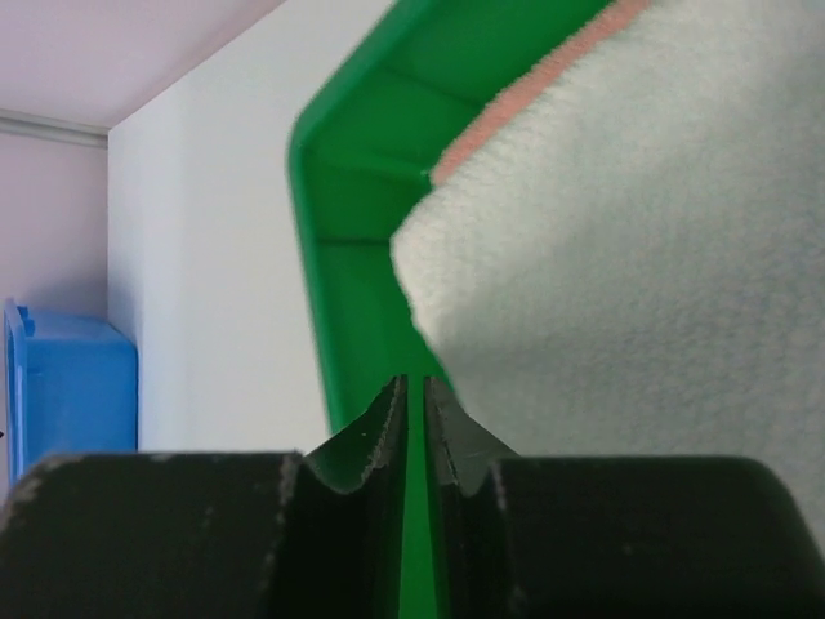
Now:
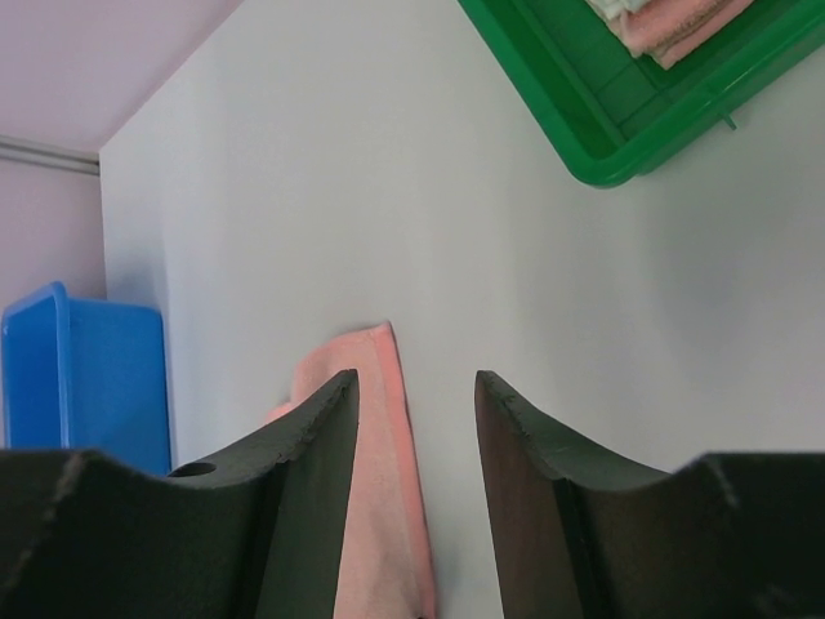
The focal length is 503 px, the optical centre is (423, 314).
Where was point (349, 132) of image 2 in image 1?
[288, 283]
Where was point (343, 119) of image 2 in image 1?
[284, 262]
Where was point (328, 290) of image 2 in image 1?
[252, 444]
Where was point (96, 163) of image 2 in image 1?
[106, 137]
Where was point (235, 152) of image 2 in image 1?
[201, 218]
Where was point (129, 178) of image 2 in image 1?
[130, 171]
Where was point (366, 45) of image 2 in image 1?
hidden
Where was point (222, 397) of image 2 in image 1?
hidden
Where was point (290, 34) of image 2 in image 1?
[255, 109]
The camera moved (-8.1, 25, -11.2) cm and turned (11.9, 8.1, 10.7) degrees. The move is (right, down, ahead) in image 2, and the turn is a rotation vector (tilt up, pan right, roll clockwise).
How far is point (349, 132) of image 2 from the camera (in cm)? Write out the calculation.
In image 1: (288, 283)
Lens distortion: small
Without the rotation = (288, 283) rotated by (-11.9, -8.1, -10.7) degrees = (212, 423)
Shift in y = 423 - 132 = 291 px
Pixels from centre = 423 - 314 = 109 px
Depth = (focal length * move down - pixels from centre * move ahead) / shift = (503 * 25 - 109 * (-11.2)) / 291 = (12575 - (-1220.8)) / 291 = 13795.8 / 291 = 47.4 cm
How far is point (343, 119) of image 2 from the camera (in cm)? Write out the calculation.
In image 1: (284, 262)
Lens distortion: small
Without the rotation = (284, 262) rotated by (-11.9, -8.1, -10.7) degrees = (205, 402)
Shift in y = 402 - 119 = 283 px
Pixels from centre = 402 - 314 = 88 px
Depth = (focal length * move down - pixels from centre * move ahead) / shift = (503 * 25 - 88 * (-11.2)) / 283 = (12575 - (-985.6)) / 283 = 13560.6 / 283 = 47.9 cm
